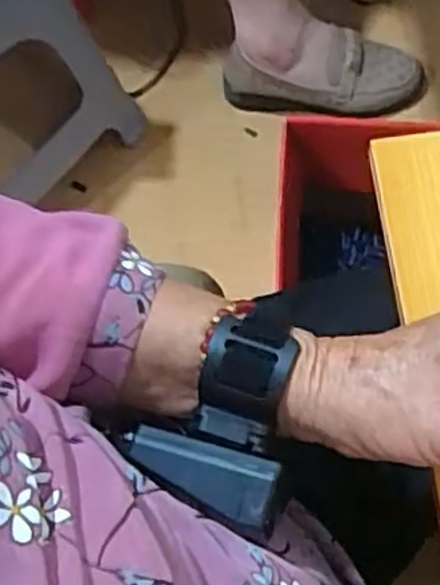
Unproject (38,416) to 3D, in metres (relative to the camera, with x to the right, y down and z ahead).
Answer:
(-0.072, 0.051, 0.313)

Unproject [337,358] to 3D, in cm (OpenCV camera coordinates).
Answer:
(4.9, 2.8, 31.2)

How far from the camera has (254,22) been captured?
37.54 inches

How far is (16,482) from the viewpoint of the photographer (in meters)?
0.262

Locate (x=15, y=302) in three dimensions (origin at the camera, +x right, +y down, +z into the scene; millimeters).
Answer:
(-82, 6, 327)

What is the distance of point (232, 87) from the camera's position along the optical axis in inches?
40.85

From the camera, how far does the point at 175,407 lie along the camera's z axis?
35.1 centimetres

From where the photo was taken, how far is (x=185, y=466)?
0.322 m

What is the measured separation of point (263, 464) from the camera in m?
0.309

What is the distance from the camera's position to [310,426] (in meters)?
0.314

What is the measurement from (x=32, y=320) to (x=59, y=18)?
0.598 metres

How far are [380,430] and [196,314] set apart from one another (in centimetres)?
9.3

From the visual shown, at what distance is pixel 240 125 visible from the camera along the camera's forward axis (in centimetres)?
105.1

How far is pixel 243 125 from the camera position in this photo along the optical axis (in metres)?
1.052
